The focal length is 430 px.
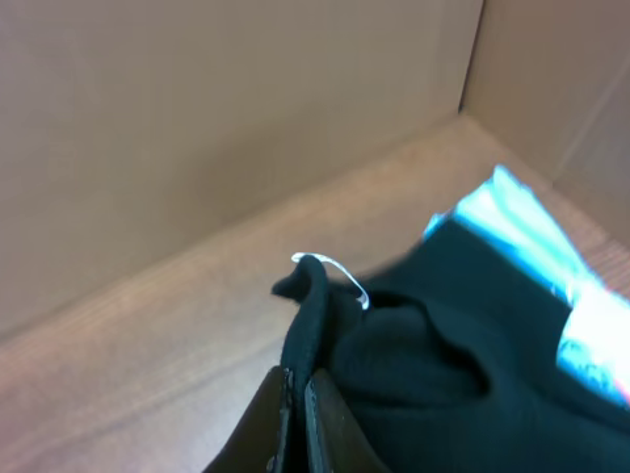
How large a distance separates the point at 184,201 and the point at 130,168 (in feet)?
0.264

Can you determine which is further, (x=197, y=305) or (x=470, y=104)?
(x=470, y=104)

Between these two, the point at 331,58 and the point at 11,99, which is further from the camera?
the point at 331,58

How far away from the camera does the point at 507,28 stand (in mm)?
479

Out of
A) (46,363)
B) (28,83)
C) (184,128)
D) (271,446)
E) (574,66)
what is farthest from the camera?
(46,363)

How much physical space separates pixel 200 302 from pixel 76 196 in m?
0.178

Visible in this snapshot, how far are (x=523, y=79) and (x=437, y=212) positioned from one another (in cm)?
17.8

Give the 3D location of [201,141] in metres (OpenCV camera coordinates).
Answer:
(-0.114, -0.096, 0.423)

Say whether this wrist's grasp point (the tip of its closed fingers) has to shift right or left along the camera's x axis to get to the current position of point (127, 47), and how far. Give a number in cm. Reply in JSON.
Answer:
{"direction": "left", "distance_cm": 14.1}

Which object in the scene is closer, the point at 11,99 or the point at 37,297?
the point at 11,99

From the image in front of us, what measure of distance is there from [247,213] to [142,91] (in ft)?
0.717

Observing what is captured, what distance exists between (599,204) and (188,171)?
451 millimetres

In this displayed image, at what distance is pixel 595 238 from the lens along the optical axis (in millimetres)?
485

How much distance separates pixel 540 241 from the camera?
1.555 feet

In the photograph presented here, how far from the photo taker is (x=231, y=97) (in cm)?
40.2

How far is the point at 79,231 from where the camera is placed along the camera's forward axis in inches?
17.01

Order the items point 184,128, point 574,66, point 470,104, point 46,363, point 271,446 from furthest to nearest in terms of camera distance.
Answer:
point 470,104, point 46,363, point 574,66, point 184,128, point 271,446

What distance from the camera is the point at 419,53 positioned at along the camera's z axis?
1.571ft

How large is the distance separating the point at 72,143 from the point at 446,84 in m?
0.434

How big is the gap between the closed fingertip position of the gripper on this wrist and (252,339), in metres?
0.383

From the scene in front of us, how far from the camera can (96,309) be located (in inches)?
19.83

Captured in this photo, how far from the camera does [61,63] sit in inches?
12.05

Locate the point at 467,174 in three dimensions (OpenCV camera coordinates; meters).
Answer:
(0.195, -0.080, 0.552)

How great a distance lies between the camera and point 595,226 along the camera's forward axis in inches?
19.43

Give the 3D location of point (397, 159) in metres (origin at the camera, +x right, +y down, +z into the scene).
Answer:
(0.110, -0.103, 0.578)

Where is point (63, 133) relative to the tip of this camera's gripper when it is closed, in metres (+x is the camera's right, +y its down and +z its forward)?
(-0.207, -0.121, 0.252)

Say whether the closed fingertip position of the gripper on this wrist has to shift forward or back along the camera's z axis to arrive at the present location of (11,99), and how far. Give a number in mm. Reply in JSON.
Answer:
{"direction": "forward", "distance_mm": 213}
